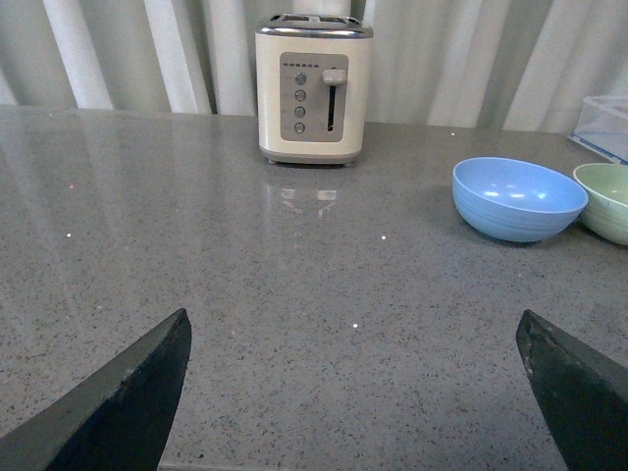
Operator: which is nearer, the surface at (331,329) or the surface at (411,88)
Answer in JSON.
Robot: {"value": "surface at (331,329)"}
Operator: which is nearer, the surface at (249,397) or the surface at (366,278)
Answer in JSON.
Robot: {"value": "surface at (249,397)"}
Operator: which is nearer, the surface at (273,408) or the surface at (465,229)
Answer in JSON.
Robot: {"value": "surface at (273,408)"}
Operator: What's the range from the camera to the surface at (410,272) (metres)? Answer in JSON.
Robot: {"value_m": 0.366}
